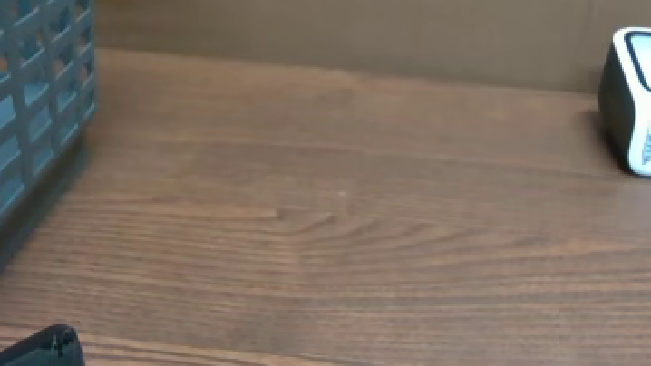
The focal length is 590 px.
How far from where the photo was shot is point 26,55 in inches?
13.14

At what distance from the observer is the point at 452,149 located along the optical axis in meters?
0.49

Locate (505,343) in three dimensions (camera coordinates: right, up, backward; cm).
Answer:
(9.8, -8.7, -31.6)

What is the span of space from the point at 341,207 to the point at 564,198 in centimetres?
17.0

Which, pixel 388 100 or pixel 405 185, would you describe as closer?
pixel 405 185

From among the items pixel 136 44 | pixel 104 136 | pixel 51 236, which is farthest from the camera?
pixel 136 44

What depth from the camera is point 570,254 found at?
1.238 feet

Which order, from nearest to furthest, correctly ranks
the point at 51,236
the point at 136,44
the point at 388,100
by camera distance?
the point at 51,236 → the point at 388,100 → the point at 136,44

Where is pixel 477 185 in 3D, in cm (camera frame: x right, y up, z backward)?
(11.7, -0.2, -44.3)

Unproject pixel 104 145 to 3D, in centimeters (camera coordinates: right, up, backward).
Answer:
(-17.0, 3.0, -47.6)

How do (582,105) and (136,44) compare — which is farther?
(136,44)

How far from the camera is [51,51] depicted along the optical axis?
35.0 centimetres

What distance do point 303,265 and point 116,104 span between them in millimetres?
269

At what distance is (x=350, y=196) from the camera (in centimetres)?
42.8

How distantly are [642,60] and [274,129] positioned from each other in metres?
0.32

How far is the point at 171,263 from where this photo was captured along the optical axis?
0.36 meters

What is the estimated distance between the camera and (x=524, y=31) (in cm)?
57.2

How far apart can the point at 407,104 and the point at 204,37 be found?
236 millimetres

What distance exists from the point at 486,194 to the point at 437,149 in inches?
2.82

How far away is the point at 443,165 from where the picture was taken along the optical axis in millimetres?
467

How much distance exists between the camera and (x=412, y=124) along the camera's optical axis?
20.70 inches

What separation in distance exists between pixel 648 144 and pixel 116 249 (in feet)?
1.29

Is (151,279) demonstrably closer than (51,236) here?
Yes
